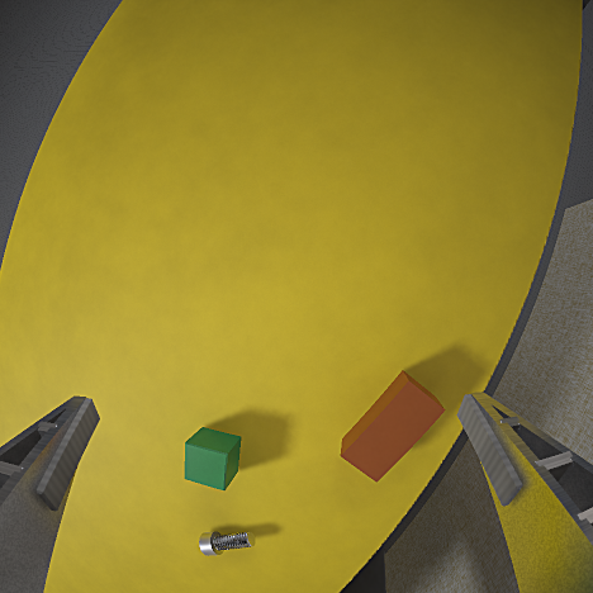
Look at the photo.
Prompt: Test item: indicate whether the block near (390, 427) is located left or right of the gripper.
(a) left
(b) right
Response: b

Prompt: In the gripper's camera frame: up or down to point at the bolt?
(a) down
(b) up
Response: a

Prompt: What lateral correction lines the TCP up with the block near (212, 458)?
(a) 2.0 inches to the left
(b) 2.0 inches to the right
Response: a

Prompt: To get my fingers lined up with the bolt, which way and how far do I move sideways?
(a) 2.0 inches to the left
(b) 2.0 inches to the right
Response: a

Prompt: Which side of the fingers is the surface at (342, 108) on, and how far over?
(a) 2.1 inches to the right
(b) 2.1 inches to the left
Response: a

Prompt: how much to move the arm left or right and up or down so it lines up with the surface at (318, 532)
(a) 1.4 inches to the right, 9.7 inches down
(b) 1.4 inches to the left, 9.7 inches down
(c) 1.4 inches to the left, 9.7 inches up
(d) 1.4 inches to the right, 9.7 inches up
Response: a

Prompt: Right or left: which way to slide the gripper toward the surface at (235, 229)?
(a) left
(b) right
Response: a

